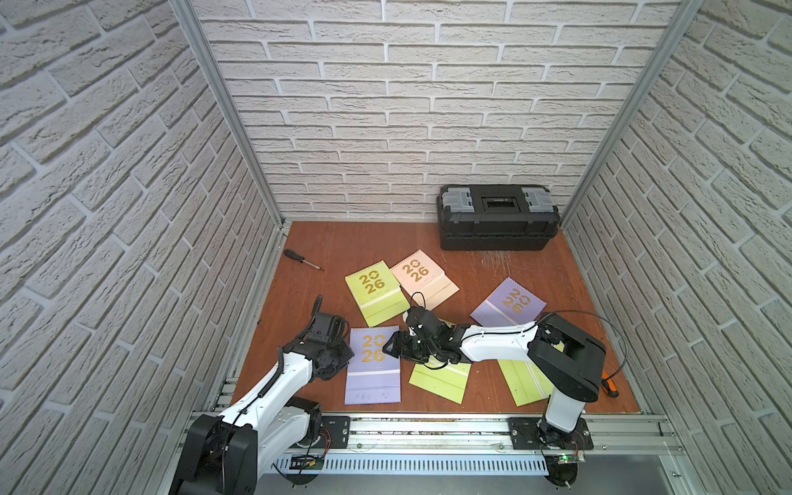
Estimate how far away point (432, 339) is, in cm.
68.9
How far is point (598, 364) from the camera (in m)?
0.490
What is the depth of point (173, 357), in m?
0.713
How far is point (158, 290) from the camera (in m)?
0.660
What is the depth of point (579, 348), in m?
0.504
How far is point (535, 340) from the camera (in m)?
0.508
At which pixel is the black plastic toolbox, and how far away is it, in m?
(471, 217), 1.014 m
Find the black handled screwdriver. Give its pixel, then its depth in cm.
(291, 254), 110.9 cm
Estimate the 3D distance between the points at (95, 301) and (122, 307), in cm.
5.7
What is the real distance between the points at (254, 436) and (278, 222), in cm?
97.5
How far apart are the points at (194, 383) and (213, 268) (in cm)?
30.5
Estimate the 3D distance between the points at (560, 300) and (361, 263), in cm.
70.3
